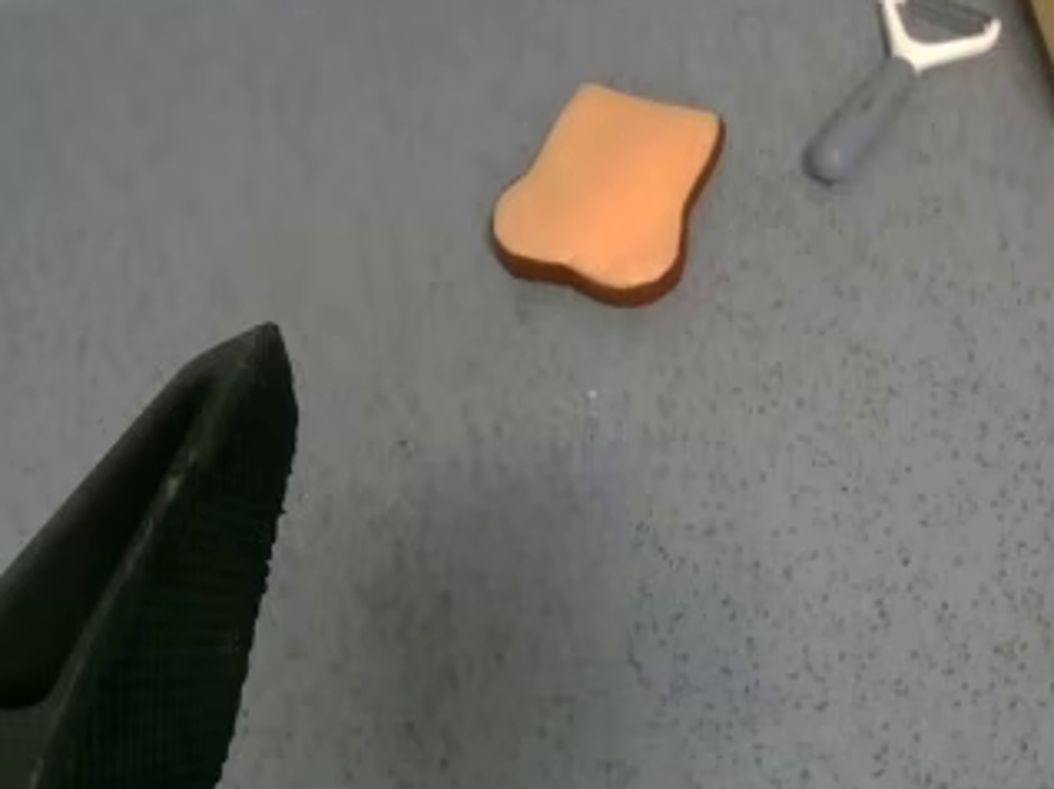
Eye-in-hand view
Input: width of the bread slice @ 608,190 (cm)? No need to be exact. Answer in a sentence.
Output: The real-world width of the bread slice @ 608,190 is close to 8 centimeters.
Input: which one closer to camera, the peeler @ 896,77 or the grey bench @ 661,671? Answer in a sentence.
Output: Depth-wise, of the peeler @ 896,77 and the grey bench @ 661,671, the nearer is the grey bench.
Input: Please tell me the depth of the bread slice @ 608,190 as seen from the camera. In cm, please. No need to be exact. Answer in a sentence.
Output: The depth of the bread slice @ 608,190 is 53 centimeters.
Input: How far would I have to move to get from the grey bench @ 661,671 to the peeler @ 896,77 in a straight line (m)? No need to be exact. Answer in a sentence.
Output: Measured point to point, the grey bench @ 661,671 and the peeler @ 896,77 are 0.33 meters apart.
